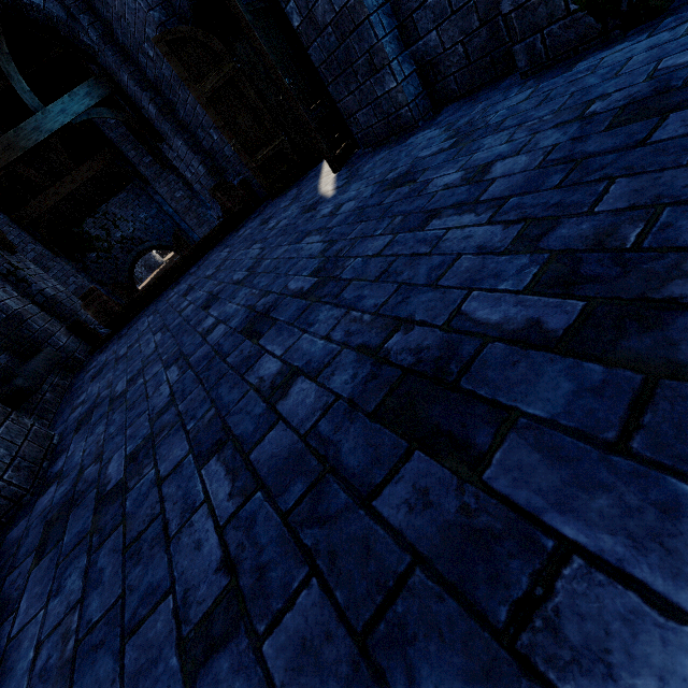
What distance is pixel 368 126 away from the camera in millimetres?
3861

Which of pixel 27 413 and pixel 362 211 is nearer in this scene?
pixel 362 211

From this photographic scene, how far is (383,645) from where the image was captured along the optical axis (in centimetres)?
62

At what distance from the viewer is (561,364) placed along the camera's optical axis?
0.80 m

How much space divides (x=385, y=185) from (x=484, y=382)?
2.26 metres

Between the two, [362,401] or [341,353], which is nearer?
[362,401]

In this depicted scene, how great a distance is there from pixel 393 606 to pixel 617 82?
233 centimetres

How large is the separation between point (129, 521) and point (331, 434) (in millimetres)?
1018

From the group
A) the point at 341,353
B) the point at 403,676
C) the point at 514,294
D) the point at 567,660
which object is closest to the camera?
the point at 567,660

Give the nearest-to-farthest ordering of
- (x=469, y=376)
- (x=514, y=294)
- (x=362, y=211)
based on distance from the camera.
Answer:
(x=469, y=376) < (x=514, y=294) < (x=362, y=211)

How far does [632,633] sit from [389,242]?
1.70 meters

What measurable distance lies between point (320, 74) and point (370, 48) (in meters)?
0.82

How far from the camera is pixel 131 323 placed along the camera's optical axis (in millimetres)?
5844

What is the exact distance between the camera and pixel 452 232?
1.54m

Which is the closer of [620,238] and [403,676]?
[403,676]

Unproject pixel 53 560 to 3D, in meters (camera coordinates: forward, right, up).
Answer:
(1.57, -1.33, -0.99)

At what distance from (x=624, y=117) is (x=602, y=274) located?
97 cm

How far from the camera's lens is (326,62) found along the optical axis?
360 cm

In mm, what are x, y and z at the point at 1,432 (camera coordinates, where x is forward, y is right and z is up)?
(2635, -2622, -679)

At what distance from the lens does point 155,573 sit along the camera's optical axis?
1111 millimetres

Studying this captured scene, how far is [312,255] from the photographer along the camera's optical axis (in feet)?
8.32

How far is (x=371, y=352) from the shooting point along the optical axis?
49.9 inches

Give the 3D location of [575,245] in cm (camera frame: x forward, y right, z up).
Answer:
(104, 70, 30)
